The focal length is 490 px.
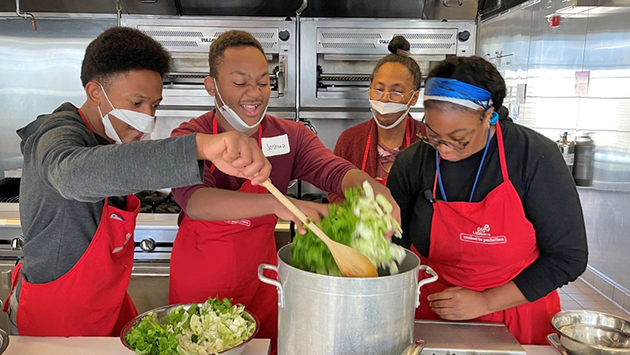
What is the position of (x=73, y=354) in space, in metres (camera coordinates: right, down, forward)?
(-0.65, 0.48, 1.33)

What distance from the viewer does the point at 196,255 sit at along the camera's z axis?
1.91 meters

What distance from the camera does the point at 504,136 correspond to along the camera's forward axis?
1.60m

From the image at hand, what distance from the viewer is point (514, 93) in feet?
14.7

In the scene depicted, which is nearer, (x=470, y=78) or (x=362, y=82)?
(x=470, y=78)

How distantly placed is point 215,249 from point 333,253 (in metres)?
0.90

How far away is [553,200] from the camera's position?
1491 mm

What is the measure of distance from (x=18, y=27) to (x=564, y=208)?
3691mm

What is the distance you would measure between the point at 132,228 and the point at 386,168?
139 cm

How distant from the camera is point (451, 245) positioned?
1.62m

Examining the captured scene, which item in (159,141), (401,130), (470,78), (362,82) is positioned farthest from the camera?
(362,82)

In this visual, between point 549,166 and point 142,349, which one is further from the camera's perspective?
point 549,166

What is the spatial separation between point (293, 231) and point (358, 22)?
1.49 metres

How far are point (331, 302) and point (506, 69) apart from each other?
4.09m

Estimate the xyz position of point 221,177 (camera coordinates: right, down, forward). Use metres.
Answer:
(-0.35, 0.00, 1.87)

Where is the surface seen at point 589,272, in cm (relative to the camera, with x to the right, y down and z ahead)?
(212, 74, 382)

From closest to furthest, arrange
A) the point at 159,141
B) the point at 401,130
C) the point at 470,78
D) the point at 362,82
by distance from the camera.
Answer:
the point at 159,141 → the point at 470,78 → the point at 401,130 → the point at 362,82

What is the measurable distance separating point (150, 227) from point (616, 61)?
128 inches

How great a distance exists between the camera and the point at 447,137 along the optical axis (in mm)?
1499

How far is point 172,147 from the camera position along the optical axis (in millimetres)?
1029

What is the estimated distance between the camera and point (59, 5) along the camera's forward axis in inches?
135

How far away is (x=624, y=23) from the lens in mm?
3281
